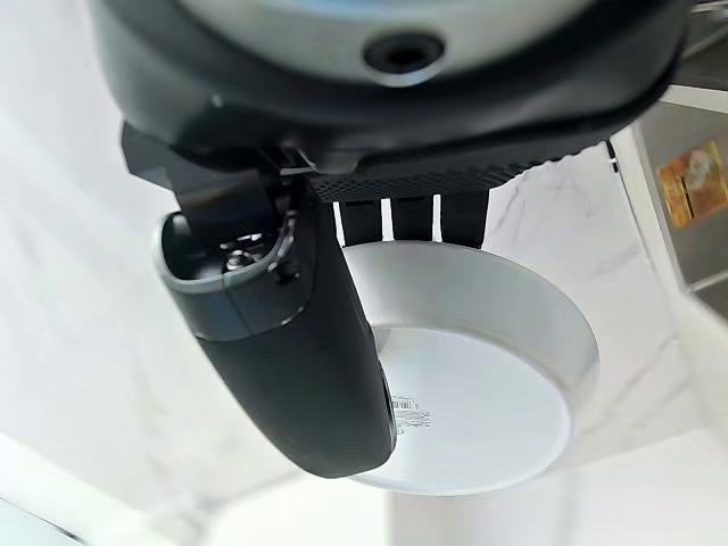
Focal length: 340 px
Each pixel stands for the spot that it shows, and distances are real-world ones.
what is distance between the spot at (81, 336) and the spot at (106, 511)
Roughly is fine.
67 cm
What distance separates the spot at (507, 349) from the camera? Roughly is fine.
15 cm
Tell me how far into the scene the spot at (106, 511) sits, measured from the camera. Roughly is fine.
102 cm
The spot at (81, 336) — depth? Roughly is fine.
72 cm
Let me know the depth of the spot at (35, 357). Roughly is fine.
74 cm
The spot at (560, 65) or the spot at (117, 222): which one is farther away from the camera?
The spot at (117, 222)
Where along the depth axis is the spot at (269, 215), counting from the camera? Roughly is fine.
6 cm
I want to know how far the spot at (117, 222) is from the spot at (35, 357). Roughly is fine.
41 cm
